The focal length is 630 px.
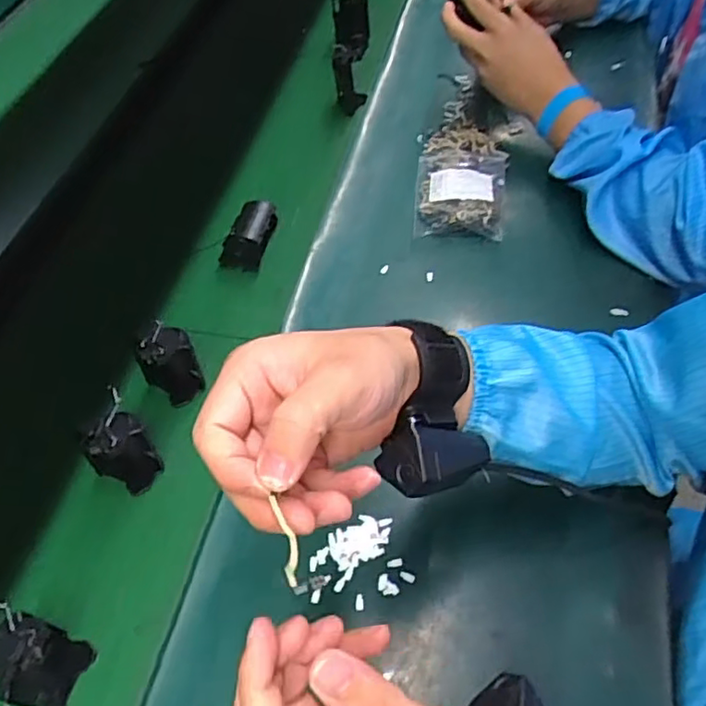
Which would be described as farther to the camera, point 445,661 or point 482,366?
point 445,661

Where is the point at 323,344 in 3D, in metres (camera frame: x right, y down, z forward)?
(-0.014, -0.004, 0.311)

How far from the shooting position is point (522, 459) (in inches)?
15.23

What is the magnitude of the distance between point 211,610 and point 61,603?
118 millimetres

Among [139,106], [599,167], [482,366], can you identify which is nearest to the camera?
[482,366]

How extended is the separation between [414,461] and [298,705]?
12.5 centimetres

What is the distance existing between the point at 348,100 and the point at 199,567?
1.924ft

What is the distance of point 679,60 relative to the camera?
2.285 feet

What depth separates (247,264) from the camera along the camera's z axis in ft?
2.124

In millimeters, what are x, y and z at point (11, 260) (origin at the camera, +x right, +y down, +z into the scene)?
(-402, -109, 738)

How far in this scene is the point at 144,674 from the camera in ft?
1.416

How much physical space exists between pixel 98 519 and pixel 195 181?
3.408 ft

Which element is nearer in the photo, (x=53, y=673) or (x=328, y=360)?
(x=328, y=360)

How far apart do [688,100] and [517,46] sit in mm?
186

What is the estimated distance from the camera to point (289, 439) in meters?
0.264

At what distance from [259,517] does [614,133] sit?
532mm

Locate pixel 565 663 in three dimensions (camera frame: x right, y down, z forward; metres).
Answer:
(0.145, 0.213, 0.429)

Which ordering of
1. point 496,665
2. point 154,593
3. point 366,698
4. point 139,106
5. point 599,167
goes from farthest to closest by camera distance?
point 139,106, point 599,167, point 154,593, point 496,665, point 366,698

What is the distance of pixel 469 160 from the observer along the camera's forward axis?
0.701 m

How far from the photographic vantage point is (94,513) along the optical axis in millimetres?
514

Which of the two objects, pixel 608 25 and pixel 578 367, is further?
pixel 608 25

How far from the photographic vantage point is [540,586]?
0.461 meters

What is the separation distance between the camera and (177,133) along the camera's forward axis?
1.247m
